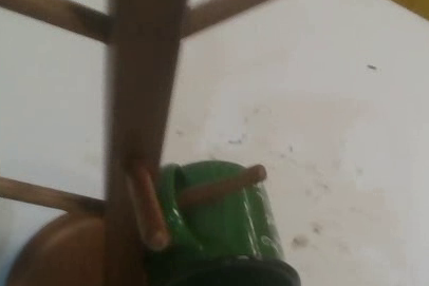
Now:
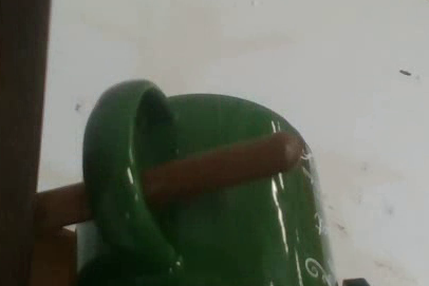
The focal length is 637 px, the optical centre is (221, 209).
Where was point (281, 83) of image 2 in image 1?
[284, 87]
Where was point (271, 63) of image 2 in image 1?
[276, 73]
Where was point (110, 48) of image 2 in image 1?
hidden
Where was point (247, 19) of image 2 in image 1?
[258, 40]
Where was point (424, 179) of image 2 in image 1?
[388, 148]
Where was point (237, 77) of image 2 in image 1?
[253, 86]
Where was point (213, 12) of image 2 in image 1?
[233, 38]
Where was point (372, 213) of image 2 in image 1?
[350, 176]
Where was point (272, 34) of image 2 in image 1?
[276, 50]
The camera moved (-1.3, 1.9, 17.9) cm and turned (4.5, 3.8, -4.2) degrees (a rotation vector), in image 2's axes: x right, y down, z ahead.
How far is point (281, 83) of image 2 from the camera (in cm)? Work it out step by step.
Match in image 1: (284, 87)
Lens distortion: small
With the camera's turn undone = (284, 87) rotated by (-4.5, -3.8, 4.2) degrees = (248, 142)
Shift in y = 142 - 83 = 59 px
Pixels from centre = 142 - 209 = -67 px
Depth = (focal length * move down - pixels from centre * move ahead) / shift = (637 * 1.9 - (-67) * 17.9) / 59 = (1210.3 - (-1199.3)) / 59 = 2409.6 / 59 = 40.8 cm
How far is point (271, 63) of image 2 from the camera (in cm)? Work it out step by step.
Match in image 1: (276, 73)
Lens distortion: small
With the camera's turn undone = (276, 73) rotated by (-4.5, -3.8, 4.2) degrees = (241, 128)
Shift in y = 128 - 63 = 65 px
Pixels from centre = 128 - 209 = -81 px
Depth = (focal length * move down - pixels from centre * move ahead) / shift = (637 * 1.9 - (-81) * 17.9) / 65 = (1210.3 - (-1449.9)) / 65 = 2660.2 / 65 = 40.9 cm
